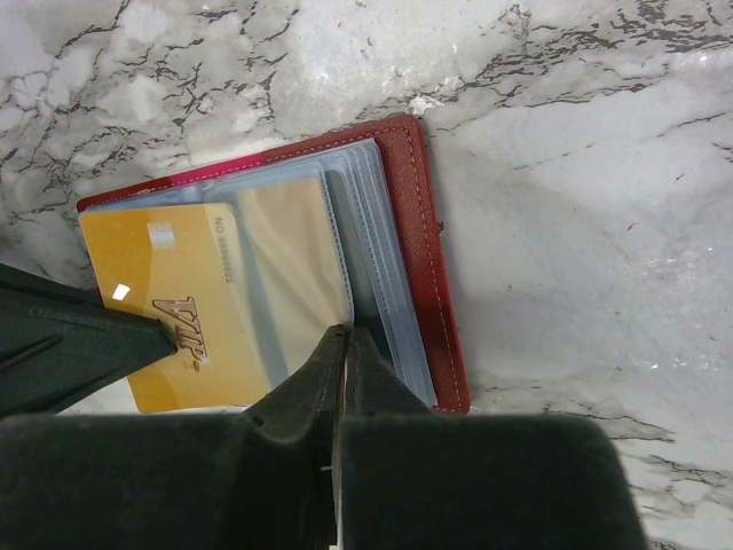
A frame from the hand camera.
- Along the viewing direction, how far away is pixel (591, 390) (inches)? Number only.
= 5.7
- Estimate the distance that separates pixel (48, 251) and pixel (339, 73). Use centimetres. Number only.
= 18.2
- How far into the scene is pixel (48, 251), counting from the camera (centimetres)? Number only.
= 22.4
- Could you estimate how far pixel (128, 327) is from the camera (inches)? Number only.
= 6.4
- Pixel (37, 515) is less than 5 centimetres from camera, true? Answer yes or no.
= yes
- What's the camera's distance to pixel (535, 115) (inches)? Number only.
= 4.9
